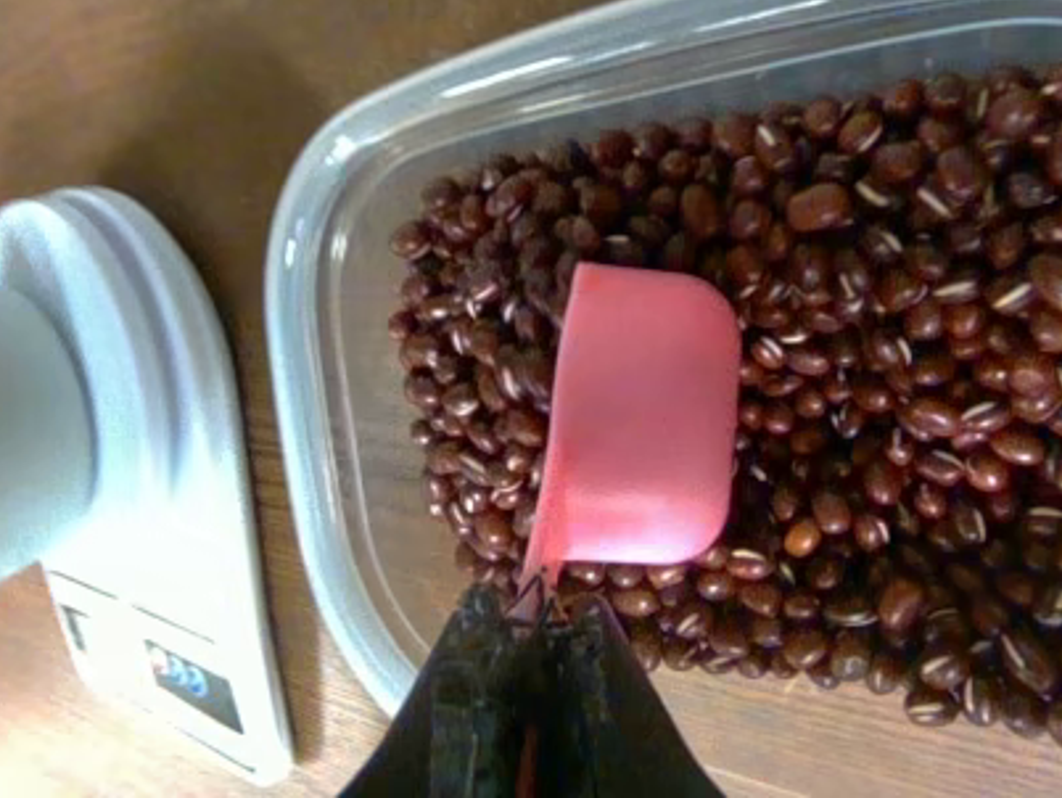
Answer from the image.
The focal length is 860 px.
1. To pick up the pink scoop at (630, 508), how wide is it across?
2.6 centimeters.
